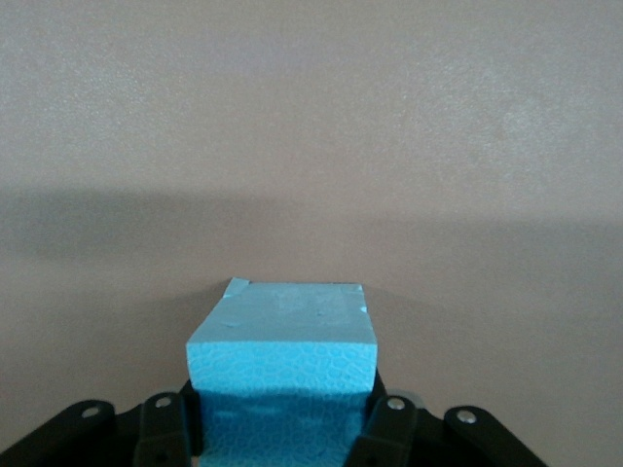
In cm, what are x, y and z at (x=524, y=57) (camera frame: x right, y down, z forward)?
(8.7, -7.5, 15.6)

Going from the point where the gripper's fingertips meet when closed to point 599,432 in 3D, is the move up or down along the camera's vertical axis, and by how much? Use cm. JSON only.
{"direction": "down", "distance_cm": 3.4}

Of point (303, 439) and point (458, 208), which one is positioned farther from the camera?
point (458, 208)

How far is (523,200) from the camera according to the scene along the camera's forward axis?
0.543 ft

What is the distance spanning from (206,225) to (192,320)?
0.148 feet

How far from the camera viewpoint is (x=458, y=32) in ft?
0.504

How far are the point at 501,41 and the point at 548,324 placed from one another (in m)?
0.128

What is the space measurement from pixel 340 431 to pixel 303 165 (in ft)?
0.336

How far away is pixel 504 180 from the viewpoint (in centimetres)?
16.4

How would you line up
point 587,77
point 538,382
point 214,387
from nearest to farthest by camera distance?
point 214,387, point 587,77, point 538,382

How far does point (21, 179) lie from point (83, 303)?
5.9 cm

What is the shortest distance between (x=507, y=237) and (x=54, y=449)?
176 mm

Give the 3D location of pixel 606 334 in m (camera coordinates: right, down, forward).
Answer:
(0.138, 0.046, 0.177)

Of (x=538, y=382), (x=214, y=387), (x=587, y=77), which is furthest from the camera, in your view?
(x=538, y=382)

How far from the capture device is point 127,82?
0.508 feet

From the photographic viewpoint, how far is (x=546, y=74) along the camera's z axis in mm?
157

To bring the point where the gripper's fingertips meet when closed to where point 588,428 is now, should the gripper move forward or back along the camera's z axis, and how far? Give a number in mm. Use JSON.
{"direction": "forward", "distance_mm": 21}

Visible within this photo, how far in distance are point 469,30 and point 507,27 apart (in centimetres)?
1.6

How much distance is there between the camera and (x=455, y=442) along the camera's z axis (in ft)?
0.334

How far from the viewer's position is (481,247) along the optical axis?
16.9 centimetres

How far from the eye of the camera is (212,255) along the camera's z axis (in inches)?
6.61

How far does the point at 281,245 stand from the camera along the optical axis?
6.60 inches

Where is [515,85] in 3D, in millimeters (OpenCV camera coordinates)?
(85, -64, 157)

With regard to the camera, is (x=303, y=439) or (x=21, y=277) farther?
(x=21, y=277)

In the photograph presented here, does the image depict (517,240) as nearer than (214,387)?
No

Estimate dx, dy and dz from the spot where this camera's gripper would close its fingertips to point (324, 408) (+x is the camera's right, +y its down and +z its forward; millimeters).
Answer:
(13, -10, -49)

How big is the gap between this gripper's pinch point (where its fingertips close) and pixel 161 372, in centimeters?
6.3
